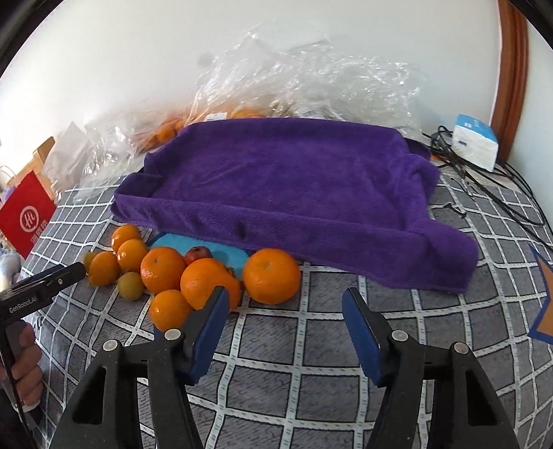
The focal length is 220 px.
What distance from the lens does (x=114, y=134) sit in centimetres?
34.1

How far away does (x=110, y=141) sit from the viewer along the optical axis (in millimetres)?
336

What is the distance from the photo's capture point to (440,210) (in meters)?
0.189

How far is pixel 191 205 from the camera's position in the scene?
0.180 meters

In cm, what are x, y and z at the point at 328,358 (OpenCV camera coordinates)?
(3.2, 8.3, 11.9)

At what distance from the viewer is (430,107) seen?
348mm

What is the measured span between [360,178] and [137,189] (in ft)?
0.882

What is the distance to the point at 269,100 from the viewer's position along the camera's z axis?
37.3 centimetres

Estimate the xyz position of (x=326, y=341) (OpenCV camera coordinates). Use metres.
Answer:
(0.031, 0.075, 0.127)

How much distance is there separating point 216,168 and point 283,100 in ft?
0.603

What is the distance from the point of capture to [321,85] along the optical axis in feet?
1.082

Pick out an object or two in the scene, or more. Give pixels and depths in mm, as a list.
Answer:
- blue mat [222,253]: 189 mm
- purple towel [299,190]: 230 mm

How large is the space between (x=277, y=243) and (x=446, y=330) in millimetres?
146

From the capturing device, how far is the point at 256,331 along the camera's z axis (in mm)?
137

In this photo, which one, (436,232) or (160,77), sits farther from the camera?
(160,77)

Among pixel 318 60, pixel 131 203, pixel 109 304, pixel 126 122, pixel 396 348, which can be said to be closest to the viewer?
pixel 396 348

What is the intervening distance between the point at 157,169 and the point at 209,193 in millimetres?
102

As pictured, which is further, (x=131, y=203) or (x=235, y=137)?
(x=235, y=137)
